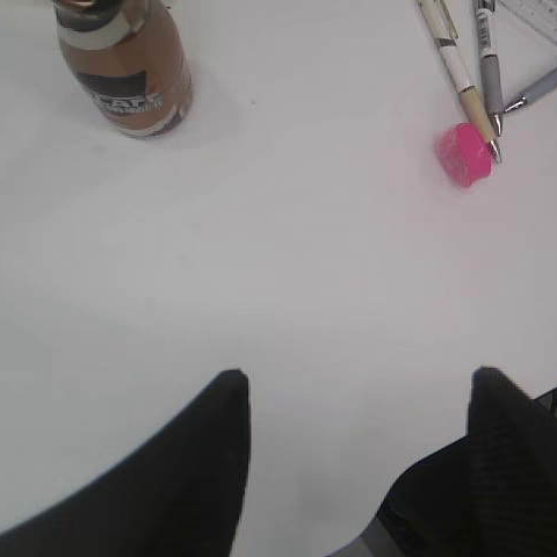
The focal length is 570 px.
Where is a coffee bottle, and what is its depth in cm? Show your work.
Pixel: (121, 45)
Edges: (76, 75), (180, 45)
Size in pixels = √((180 − 76)² + (75 − 45)²) = 108 px
True size ≈ 5.3 cm
Distance = focal length × true size ÷ size in pixels = 570 × 5.3 ÷ 108 = 28.0 cm
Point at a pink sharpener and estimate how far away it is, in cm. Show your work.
Pixel: (461, 150)
Edges: (450, 130), (478, 179)
Size in pixels = √((478 − 450)² + (179 − 130)²) = 56 px
True size ≈ 3.6 cm
Distance = focal length × true size ÷ size in pixels = 570 × 3.6 ÷ 56 = 36.6 cm
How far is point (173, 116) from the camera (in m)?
0.341
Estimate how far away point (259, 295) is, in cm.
36.1
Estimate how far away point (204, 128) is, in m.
0.365
